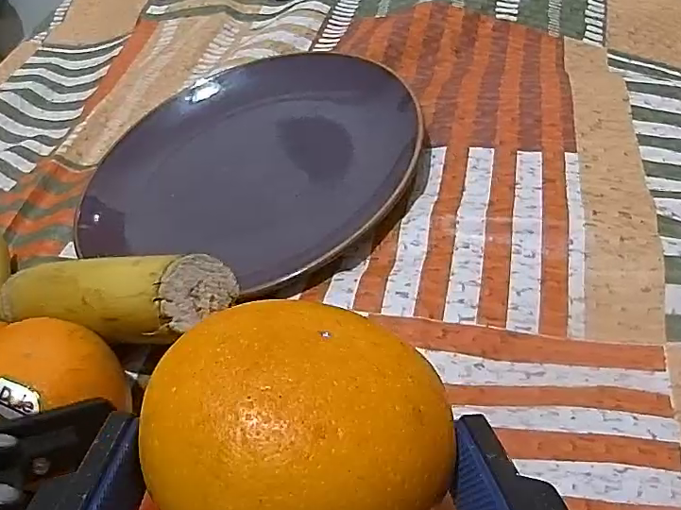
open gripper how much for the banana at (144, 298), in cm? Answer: About 3.2 centimetres.
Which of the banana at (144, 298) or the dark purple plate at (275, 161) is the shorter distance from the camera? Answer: The banana.
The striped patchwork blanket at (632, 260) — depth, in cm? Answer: About 21.0 centimetres.
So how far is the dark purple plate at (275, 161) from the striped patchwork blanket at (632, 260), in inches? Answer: About 7.6 inches.
